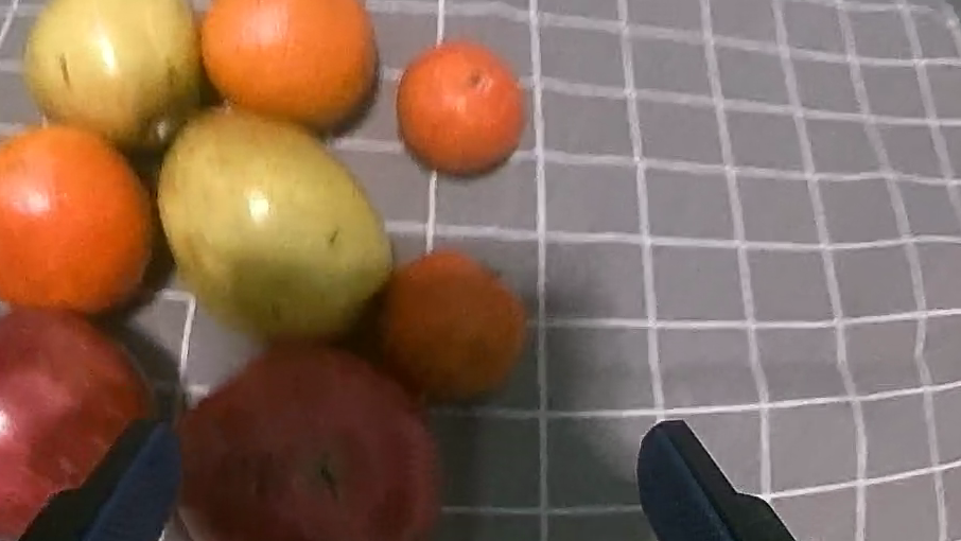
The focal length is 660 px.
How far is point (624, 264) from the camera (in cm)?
22.9
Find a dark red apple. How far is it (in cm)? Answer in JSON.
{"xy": [38, 400], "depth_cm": 14.2}
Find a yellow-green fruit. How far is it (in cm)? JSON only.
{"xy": [274, 232], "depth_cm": 16.9}
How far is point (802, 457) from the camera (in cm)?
19.5
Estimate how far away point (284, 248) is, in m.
0.170
